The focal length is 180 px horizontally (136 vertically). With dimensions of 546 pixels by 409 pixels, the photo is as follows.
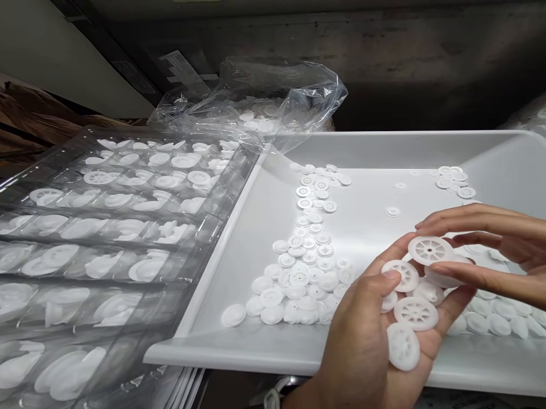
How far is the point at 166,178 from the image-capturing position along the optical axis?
0.306 meters

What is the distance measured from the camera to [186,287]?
0.223m

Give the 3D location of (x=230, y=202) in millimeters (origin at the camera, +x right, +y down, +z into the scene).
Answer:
(-57, -4, 291)

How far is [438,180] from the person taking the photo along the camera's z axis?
292mm

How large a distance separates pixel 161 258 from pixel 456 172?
0.514m

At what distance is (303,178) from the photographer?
378mm

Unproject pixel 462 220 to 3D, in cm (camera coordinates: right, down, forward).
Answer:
(12.0, 1.4, 9.0)

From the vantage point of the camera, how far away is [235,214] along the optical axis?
27.8 centimetres

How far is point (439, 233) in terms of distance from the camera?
10.1 centimetres

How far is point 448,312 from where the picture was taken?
0.322 ft

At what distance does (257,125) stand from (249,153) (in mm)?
73

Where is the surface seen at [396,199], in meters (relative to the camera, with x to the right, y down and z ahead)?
(0.229, -0.012, 0.296)

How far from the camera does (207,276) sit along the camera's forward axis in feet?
0.749

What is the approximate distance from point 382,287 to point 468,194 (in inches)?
13.63

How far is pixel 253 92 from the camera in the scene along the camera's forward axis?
350mm

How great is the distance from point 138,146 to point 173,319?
352mm
